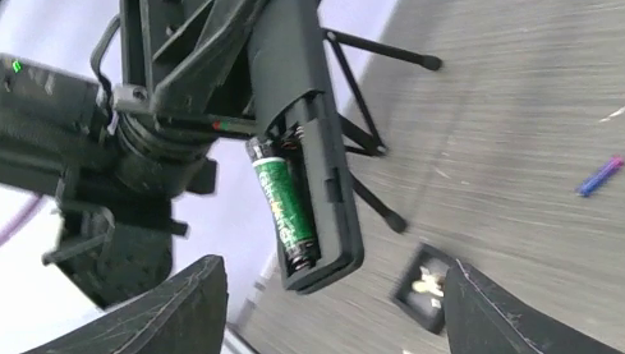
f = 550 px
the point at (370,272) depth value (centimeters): 62.7
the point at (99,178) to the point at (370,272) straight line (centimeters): 36.7
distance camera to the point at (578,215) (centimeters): 44.9
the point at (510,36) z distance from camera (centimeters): 61.6
